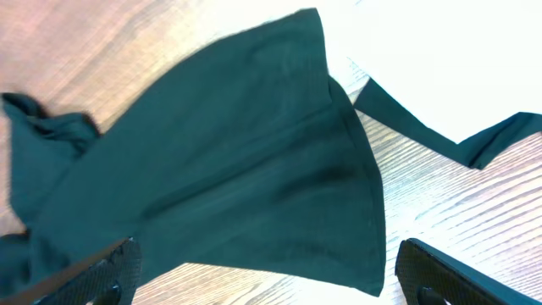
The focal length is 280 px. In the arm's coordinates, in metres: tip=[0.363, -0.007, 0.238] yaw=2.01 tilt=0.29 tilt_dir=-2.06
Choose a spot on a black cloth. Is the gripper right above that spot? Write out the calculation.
Black cloth: at (477, 151)
Going straight down, the gripper lands at: (305, 143)
Gap right in the picture ≈ 0.181 m
Gap up in the picture ≈ -0.002 m
Picture right, in the arm's axes = (cos(yaw), sin(yaw)) = (cos(2.01), sin(2.01)) = (-0.425, 0.905)
Picture up, in the arm's axes = (-sin(yaw), cos(yaw)) = (-0.905, -0.425)
Move = gap right × picture right + gap up × picture up = 0.181 × (-0.425, 0.905) + (-0.002) × (-0.905, -0.425) = (-0.075, 0.165) m
Target = tip + move = (0.363, -0.007) + (-0.075, 0.165) = (0.288, 0.158) m
Length of the move = √((-0.075)² + 0.165²) = 0.181 m
Lined up (within 0.02 m)? 0.181 ≥ 0.02, so no
